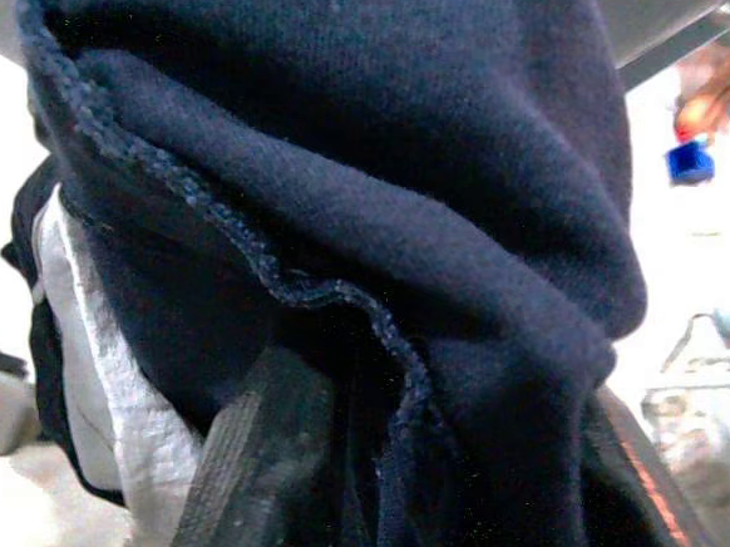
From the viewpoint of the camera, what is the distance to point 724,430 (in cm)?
103.3

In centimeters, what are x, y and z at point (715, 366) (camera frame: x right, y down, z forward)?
(72.1, 19.2, 103.6)

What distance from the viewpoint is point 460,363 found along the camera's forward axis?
0.058 m

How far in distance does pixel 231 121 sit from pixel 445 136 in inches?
1.05

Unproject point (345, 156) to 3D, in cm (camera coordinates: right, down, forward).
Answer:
(-0.2, -1.5, 6.4)

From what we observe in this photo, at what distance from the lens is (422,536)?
66 millimetres

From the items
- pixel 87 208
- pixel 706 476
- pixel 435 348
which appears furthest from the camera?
pixel 706 476

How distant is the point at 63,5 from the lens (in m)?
0.061

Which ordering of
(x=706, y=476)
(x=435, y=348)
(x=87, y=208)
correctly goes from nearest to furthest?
(x=435, y=348) → (x=87, y=208) → (x=706, y=476)

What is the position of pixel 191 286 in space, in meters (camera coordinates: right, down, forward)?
(-0.032, 0.002, 0.093)

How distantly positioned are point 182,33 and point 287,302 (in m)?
0.035

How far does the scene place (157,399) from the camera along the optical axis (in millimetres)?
112

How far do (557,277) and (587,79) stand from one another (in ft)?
0.101

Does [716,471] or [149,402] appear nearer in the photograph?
[149,402]

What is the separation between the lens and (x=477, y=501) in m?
0.062

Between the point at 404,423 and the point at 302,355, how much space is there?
1.6cm

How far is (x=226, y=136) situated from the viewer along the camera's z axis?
0.199 ft

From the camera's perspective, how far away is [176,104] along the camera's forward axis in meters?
0.061

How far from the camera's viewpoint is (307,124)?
0.206 feet

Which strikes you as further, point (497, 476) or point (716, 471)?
point (716, 471)

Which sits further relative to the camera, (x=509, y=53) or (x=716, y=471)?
(x=716, y=471)

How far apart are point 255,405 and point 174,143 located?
33 mm

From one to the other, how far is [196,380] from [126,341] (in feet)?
0.060
